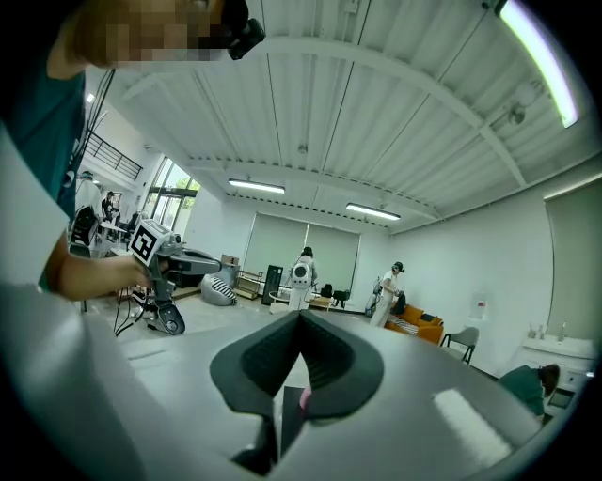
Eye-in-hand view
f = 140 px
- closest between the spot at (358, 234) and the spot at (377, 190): spot at (377, 190)
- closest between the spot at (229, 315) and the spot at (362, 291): spot at (229, 315)
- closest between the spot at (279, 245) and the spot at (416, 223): spot at (416, 223)
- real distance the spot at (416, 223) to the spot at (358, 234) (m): 1.88
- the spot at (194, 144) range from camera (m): 2.03
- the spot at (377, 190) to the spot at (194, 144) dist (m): 3.65
